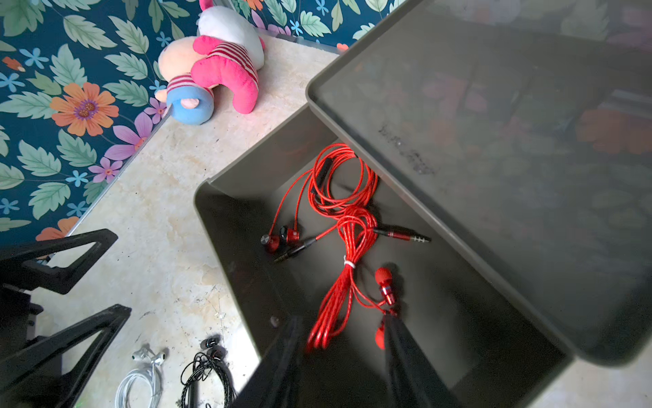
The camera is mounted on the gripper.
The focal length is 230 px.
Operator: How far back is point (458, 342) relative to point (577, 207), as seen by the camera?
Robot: 3.9cm.
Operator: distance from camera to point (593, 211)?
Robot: 10.0cm.
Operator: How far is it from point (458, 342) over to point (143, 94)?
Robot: 73.0cm.
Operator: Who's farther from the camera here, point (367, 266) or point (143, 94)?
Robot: Point (143, 94).
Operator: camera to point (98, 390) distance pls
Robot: 33.4cm.
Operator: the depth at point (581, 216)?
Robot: 10.1cm.
